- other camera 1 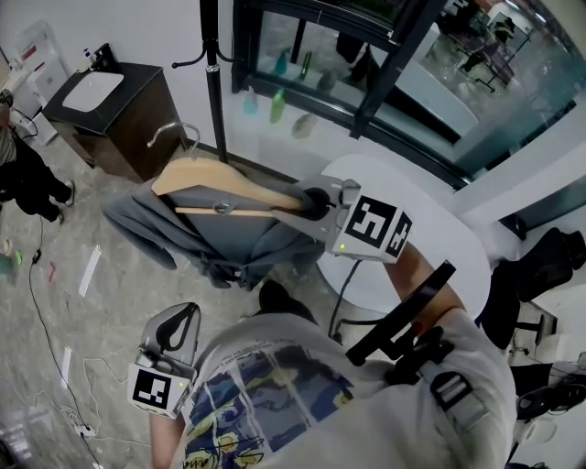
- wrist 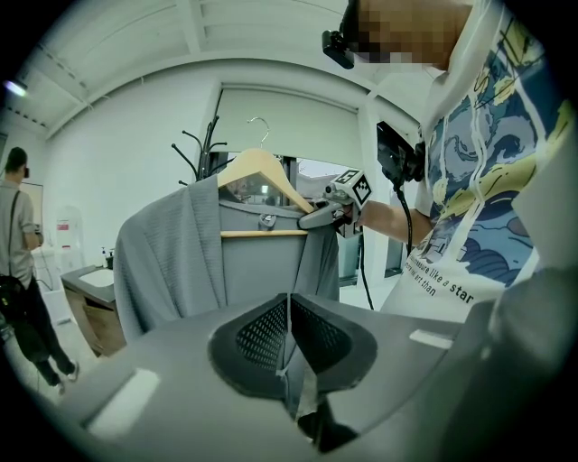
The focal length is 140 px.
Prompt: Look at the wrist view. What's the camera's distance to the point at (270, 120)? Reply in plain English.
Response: The estimated depth of the point at (270, 120) from the camera is 1.013 m.

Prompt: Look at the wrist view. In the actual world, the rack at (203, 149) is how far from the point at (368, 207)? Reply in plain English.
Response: A string stretched from the rack at (203, 149) to the point at (368, 207) would measure 0.849 m.

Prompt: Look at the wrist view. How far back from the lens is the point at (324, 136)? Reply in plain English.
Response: The point at (324, 136) has a depth from the camera of 1.121 m.

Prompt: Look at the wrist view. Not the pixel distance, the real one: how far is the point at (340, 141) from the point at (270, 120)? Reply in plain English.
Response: Going straight from the point at (340, 141) to the point at (270, 120) covers 0.684 m.

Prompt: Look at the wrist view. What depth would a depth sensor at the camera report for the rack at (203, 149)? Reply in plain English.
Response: The camera depth at the rack at (203, 149) is 0.632 m.

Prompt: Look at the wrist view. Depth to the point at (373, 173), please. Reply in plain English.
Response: The distance between the camera and the point at (373, 173) comes out to 1.124 m.

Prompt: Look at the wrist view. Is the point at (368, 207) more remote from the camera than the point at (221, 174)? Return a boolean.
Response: true

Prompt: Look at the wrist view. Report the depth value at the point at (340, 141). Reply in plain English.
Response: The estimated depth of the point at (340, 141) from the camera is 1.153 m.

